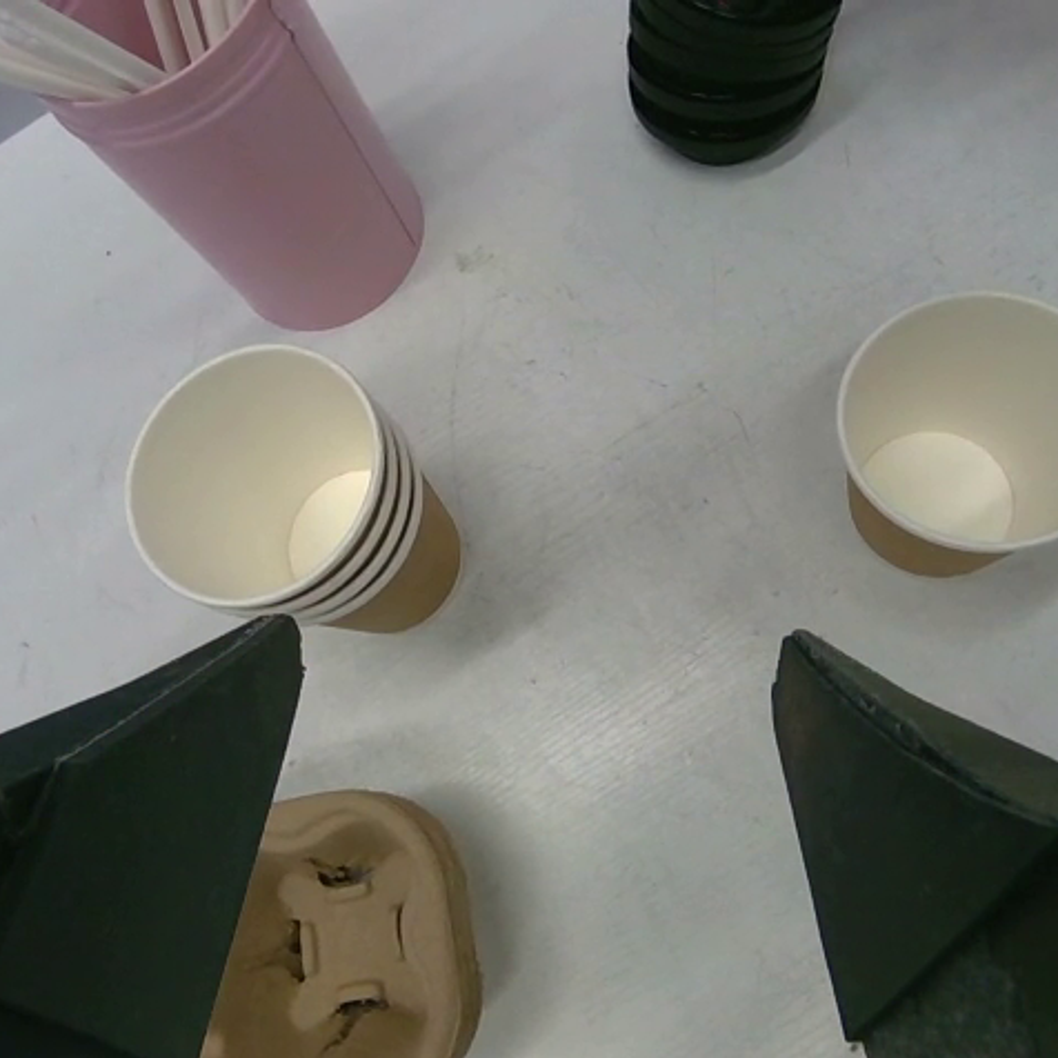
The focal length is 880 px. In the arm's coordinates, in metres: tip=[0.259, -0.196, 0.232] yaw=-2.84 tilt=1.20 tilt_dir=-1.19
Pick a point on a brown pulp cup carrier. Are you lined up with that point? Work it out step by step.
Brown pulp cup carrier: pixel (352, 967)
Spot straight below the gripper: (657, 748)
Error right in the picture ≈ -0.115 m
Error up in the picture ≈ -0.083 m
Picture right, in the arm's axes = (cos(yaw), sin(yaw)) = (cos(-2.84), sin(-2.84)) = (-0.955, -0.297)
Picture up, in the arm's axes = (-sin(yaw), cos(yaw)) = (0.297, -0.955)
Move = error right × picture right + error up × picture up = -0.115 × (-0.955, -0.297) + (-0.083) × (0.297, -0.955) = (0.085, 0.113) m
New position = tip + move = (0.259, -0.196) + (0.085, 0.113) = (0.344, -0.083) m
Length of the move = √(0.085² + 0.113²) = 0.141 m
Lined up (within 0.02 m)? 0.141 ≥ 0.02, so no
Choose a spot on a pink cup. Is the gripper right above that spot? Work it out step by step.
Pink cup: pixel (258, 150)
Spot straight below the gripper: (657, 748)
Error right in the picture ≈ -0.135 m
Error up in the picture ≈ 0.210 m
Picture right, in the arm's axes = (cos(yaw), sin(yaw)) = (cos(-2.84), sin(-2.84)) = (-0.955, -0.297)
Picture up, in the arm's axes = (-sin(yaw), cos(yaw)) = (0.297, -0.955)
Move = error right × picture right + error up × picture up = -0.135 × (-0.955, -0.297) + 0.210 × (0.297, -0.955) = (0.191, -0.160) m
New position = tip + move = (0.259, -0.196) + (0.191, -0.160) = (0.450, -0.356) m
Length of the move = √(0.191² + (-0.160)²) = 0.249 m
Lined up (within 0.02 m)? 0.249 ≥ 0.02, so no
